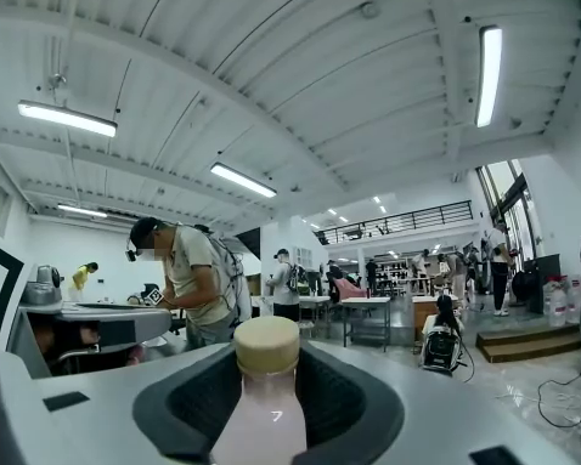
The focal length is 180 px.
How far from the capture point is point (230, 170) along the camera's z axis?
7.490ft

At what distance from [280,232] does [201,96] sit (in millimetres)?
3153

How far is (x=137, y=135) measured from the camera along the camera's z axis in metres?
1.693

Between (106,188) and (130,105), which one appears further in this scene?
(106,188)

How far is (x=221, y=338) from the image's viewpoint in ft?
3.261

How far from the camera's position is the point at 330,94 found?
64.00 inches

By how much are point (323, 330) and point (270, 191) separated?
261.2 centimetres

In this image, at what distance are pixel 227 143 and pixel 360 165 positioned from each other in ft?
6.698

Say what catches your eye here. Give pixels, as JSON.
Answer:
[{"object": "small container", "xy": [258, 430]}]

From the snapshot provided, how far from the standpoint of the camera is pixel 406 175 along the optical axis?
9.376ft

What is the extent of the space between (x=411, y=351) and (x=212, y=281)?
272.5 cm

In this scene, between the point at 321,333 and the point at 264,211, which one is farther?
the point at 264,211

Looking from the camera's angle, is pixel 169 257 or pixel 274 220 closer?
pixel 169 257

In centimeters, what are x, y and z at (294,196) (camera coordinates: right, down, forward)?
(9.1, -75.0, 373.8)

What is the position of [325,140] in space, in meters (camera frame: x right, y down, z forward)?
(0.466, -1.213, 2.293)

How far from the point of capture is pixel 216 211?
4.202 meters

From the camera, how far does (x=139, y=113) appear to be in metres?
1.426

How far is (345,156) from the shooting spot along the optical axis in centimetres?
262.5
